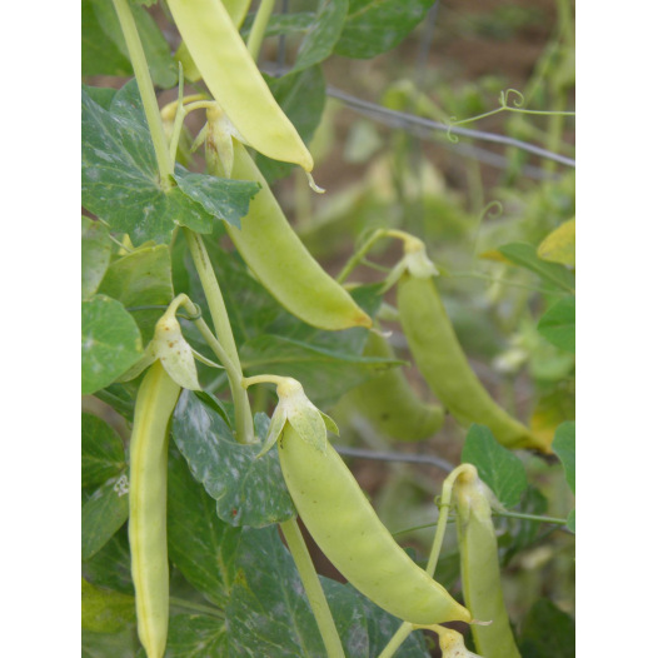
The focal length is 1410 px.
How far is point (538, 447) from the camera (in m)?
0.64
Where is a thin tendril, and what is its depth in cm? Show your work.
Location: (502, 109)
Edges: (448, 123), (573, 111)
Size in the image = √((573 − 448)² + (123 − 111)²) = 126 px
Actual size ≈ 4.7 cm
Distance = focal length × actual size / size in the image = 1410 × 4.7 / 126 = 52.6 cm
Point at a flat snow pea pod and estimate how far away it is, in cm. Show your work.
Location: (348, 516)
Edges: (253, 378), (425, 623)
Size in the image = √((425 − 253)² + (623 − 378)²) = 299 px
Actual size ≈ 8.8 cm
Distance = focal length × actual size / size in the image = 1410 × 8.8 / 299 = 41.5 cm
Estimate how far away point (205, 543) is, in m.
0.49
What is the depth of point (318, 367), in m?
0.57
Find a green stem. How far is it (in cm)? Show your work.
Location: (222, 335)
Edges: (192, 230), (252, 440)
Size in the image = √((252 − 192)² + (440 − 230)²) = 218 px
Actual size ≈ 6.7 cm
Distance = focal length × actual size / size in the image = 1410 × 6.7 / 218 = 43.3 cm
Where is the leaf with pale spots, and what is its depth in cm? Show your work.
Location: (139, 177)
Edges: (83, 129), (212, 229)
Size in the image = √((212 − 83)² + (229 − 129)²) = 163 px
Actual size ≈ 5.0 cm
Distance = focal length × actual size / size in the image = 1410 × 5.0 / 163 = 43.3 cm
